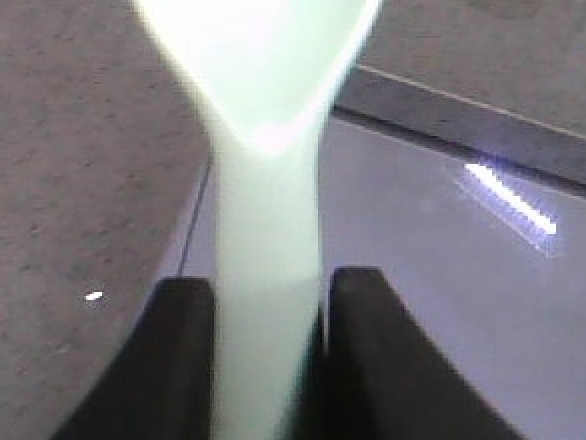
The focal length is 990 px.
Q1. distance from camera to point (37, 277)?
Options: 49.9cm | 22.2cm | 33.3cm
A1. 49.9cm

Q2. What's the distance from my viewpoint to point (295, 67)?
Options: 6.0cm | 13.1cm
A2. 13.1cm

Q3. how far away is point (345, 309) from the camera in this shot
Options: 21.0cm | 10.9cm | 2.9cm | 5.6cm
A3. 10.9cm

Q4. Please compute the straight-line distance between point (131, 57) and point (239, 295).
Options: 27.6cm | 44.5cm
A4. 44.5cm

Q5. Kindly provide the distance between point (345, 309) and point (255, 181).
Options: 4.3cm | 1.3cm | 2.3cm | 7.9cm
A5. 2.3cm

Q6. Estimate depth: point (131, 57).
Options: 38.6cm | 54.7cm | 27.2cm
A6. 54.7cm

